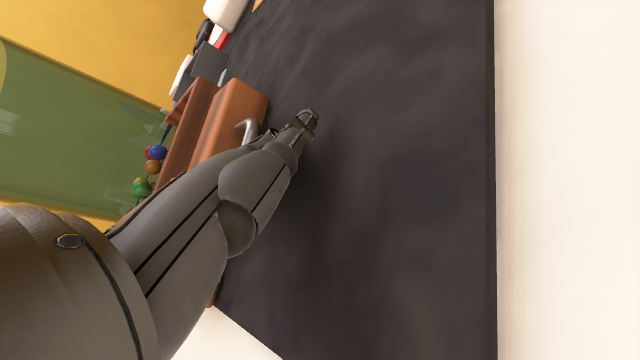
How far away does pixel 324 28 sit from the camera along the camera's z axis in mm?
231

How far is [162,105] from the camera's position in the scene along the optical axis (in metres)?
1.639

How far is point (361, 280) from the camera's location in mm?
116

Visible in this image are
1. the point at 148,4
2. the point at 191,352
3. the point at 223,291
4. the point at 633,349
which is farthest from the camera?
the point at 148,4

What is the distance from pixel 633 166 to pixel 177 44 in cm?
217.5

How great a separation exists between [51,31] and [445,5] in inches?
79.26

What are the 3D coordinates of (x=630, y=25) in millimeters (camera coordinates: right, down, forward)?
(107, -53, 88)

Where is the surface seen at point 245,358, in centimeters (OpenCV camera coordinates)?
(-5.3, 12.8, 18.2)

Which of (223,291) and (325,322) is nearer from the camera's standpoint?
(325,322)

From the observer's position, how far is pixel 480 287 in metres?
0.083

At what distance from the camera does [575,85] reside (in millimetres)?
93

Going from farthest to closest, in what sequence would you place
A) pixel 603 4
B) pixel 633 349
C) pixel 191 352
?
pixel 191 352 → pixel 603 4 → pixel 633 349

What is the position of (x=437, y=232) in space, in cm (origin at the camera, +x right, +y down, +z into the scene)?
(4.6, 2.0, 9.8)

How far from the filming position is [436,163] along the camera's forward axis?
108mm

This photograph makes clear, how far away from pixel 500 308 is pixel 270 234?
138 mm

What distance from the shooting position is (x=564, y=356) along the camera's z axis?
0.074 metres

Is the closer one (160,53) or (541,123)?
(541,123)

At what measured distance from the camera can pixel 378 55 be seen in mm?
161

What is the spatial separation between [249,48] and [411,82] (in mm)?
359

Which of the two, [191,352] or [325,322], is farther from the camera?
[191,352]

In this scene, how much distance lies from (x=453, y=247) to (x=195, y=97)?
0.264 metres

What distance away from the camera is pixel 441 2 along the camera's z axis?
0.136 metres

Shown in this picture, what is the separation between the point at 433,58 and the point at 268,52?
25.9 cm
